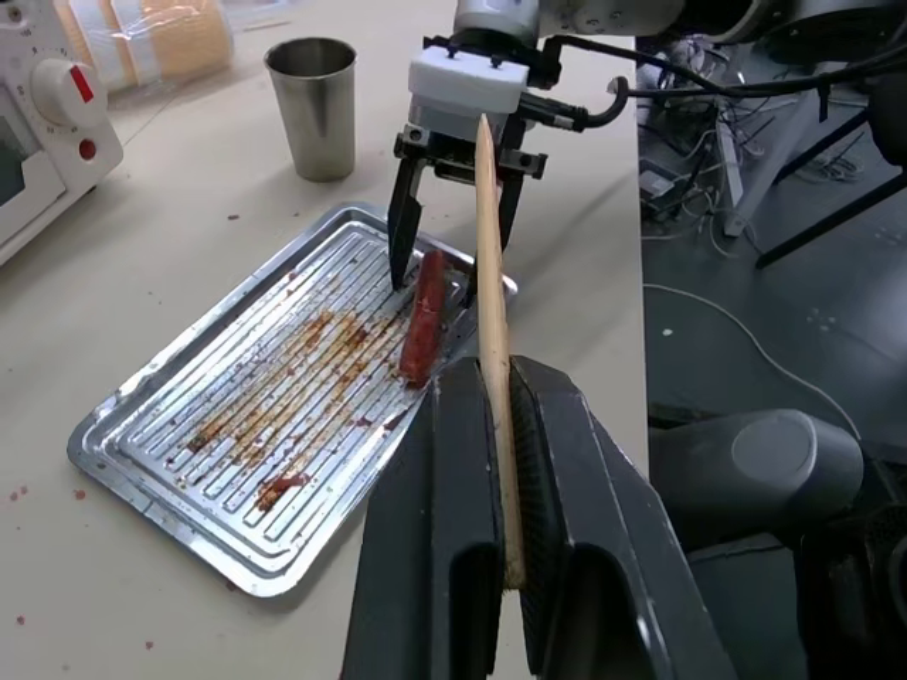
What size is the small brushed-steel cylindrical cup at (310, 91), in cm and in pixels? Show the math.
Actual size ~ 9.3 cm
Edge pixels: (310, 38), (310, 179)
Size in the image = 179 - 38 = 141 px
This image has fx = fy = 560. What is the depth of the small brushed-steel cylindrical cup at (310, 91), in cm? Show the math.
Distance from the camera = focal length * actual size / size in the image = 560 * 9.3 / 141 = 36.9 cm
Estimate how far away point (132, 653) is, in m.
0.208
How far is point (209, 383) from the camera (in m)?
0.285
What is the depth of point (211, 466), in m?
0.254
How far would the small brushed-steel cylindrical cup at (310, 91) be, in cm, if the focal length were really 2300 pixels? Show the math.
Distance from the camera = focal length * actual size / size in the image = 2300 * 9.3 / 141 = 151.7 cm
